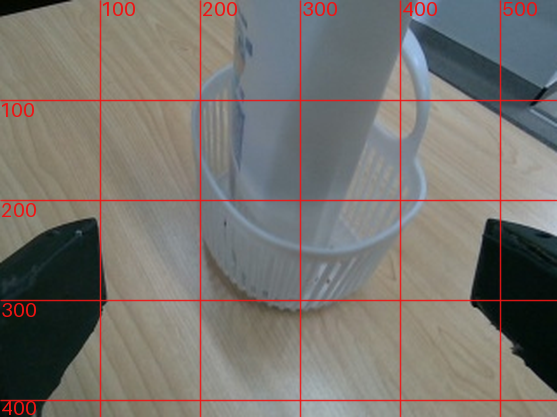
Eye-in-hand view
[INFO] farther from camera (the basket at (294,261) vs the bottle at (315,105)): the basket
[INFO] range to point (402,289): 25 cm
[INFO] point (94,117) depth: 32 cm
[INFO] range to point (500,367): 23 cm
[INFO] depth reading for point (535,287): 8 cm
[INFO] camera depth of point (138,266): 24 cm
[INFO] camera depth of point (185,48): 40 cm
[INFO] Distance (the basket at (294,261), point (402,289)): 11 cm
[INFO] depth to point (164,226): 26 cm
